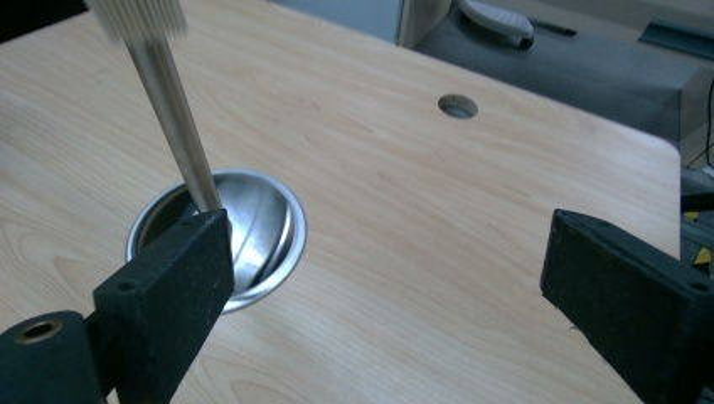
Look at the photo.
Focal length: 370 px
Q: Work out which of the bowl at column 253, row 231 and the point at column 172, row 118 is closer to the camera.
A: the point at column 172, row 118
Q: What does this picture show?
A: A robot gripper's two dark jaws reach over a light wooden table, with a brush-like object standing in a round, shiny metal container on the left.
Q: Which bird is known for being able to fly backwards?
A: The hummingbird
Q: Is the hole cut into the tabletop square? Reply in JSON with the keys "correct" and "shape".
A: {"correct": false, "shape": "round"}
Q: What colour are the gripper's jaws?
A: The jaws are black.
